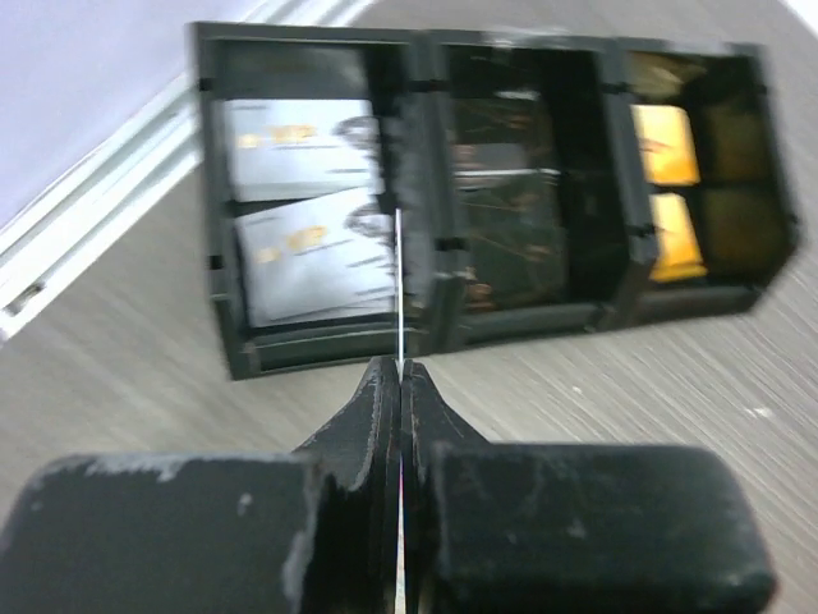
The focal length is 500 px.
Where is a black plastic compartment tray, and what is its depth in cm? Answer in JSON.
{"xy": [729, 86], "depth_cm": 34.3}
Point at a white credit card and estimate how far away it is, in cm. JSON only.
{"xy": [294, 150], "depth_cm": 30.4}
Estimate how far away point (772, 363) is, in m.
0.390
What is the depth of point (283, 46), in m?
0.258
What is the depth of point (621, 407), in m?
0.356
